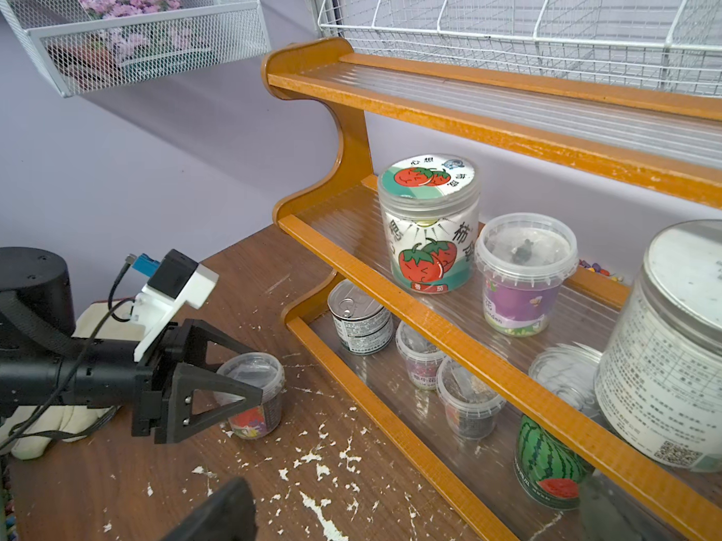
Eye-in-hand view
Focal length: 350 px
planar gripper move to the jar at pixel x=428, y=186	1.0 centimeters to the right and 4.3 centimeters up
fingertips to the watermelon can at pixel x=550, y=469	21.5 centimeters
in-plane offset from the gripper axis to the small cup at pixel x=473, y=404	5.3 centimeters to the right and 12.8 centimeters down
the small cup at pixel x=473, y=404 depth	31.3 centimeters
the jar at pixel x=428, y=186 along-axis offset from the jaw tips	20.7 centimeters
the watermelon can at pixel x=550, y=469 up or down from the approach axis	down
